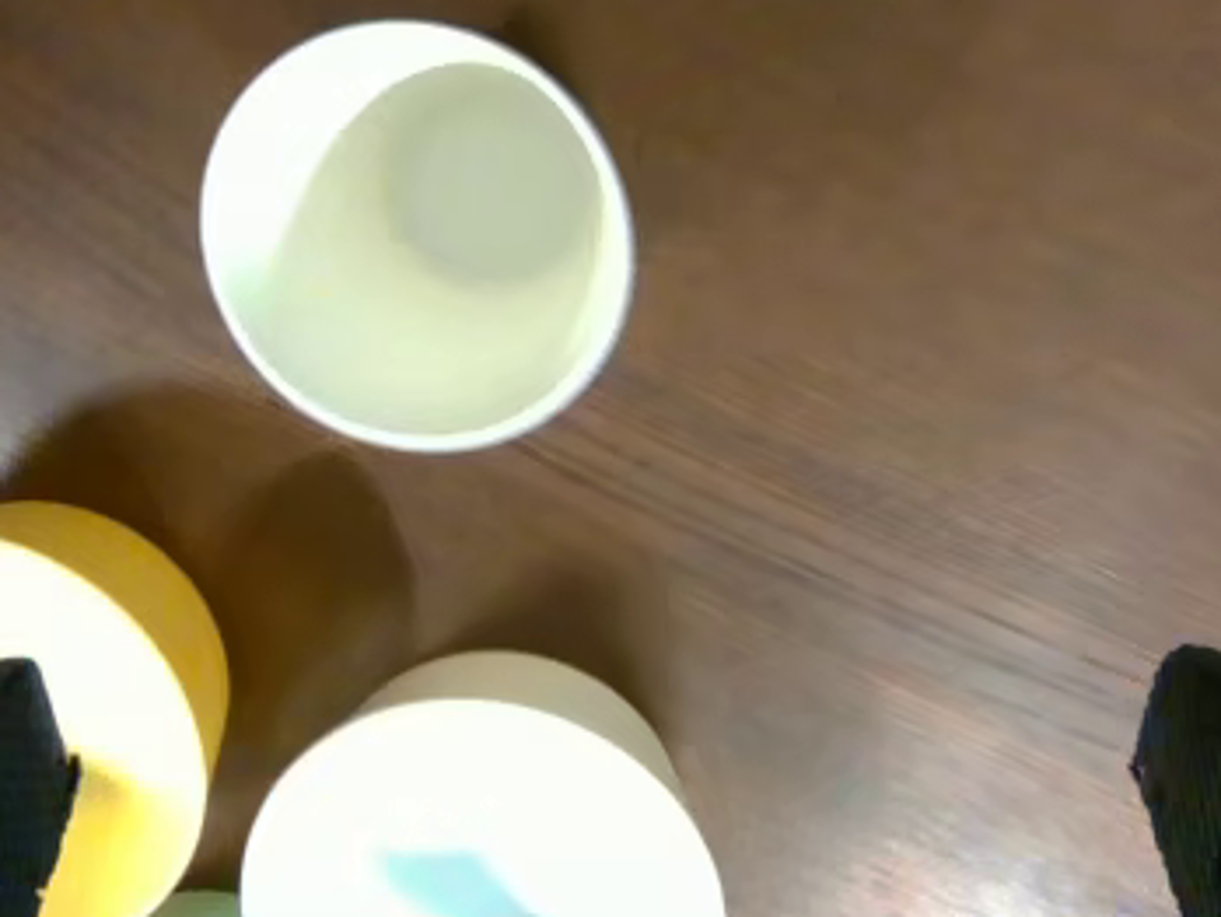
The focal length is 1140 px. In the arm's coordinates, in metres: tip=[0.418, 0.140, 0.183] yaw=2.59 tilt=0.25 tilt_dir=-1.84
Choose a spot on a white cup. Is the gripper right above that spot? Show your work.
White cup: at (414, 204)
Where the gripper would land: (669, 287)
Gap right in the picture ~ -0.060 m
Gap up in the picture ~ 0.022 m
Picture right, in the arm's axes = (cos(yaw), sin(yaw)) = (cos(2.59), sin(2.59)) = (-0.852, 0.524)
Picture up, in the arm's axes = (-sin(yaw), cos(yaw)) = (-0.524, -0.852)
Move = gap right * picture right + gap up * picture up = -0.060 * (-0.852, 0.524) + 0.022 * (-0.524, -0.852) = (0.040, -0.050) m
Target = tip + move = (0.418, 0.140) + (0.040, -0.050) = (0.458, 0.090) m
Length of the move = sqrt(0.040**2 + (-0.050)**2) = 0.064 m
Lined up (within 0.02 m)? 0.064 >= 0.02, so no
